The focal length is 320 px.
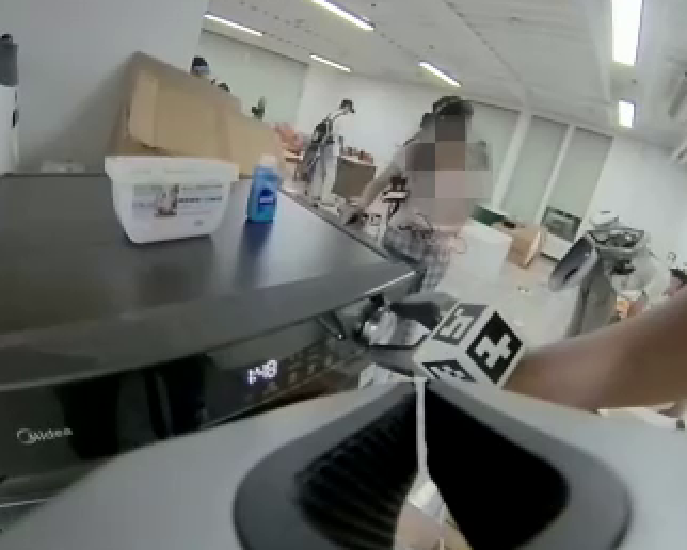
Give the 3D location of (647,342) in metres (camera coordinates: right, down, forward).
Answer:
(0.274, 0.074, 0.218)

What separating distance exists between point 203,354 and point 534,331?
124.64 inches

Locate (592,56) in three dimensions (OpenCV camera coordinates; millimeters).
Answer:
(2567, -2300, 2267)

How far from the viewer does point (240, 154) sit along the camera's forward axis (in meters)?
1.02

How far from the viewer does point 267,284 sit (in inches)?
15.30

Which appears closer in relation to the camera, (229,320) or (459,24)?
(229,320)

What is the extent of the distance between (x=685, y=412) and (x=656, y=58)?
2.88 meters

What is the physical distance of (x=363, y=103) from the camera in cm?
487.9

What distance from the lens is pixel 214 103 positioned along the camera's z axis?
1.00m

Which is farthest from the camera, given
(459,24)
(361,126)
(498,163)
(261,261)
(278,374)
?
(361,126)

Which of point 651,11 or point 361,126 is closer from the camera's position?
point 651,11

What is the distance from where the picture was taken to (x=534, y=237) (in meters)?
4.15

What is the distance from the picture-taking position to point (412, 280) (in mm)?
509

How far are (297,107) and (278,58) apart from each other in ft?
3.15

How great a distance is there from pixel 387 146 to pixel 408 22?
1912 millimetres

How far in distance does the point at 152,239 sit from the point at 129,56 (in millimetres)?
1361

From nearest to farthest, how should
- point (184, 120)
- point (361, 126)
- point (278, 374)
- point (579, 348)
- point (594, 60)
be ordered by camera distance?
point (579, 348) → point (278, 374) → point (184, 120) → point (594, 60) → point (361, 126)

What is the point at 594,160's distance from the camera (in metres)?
3.49

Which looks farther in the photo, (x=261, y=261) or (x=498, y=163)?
(x=498, y=163)

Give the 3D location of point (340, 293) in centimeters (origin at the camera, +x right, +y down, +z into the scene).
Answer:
(-0.4, 2.3, 40.8)

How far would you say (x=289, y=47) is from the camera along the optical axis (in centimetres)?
486.6

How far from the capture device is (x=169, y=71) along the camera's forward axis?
3.683ft

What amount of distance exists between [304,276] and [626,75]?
402.5cm
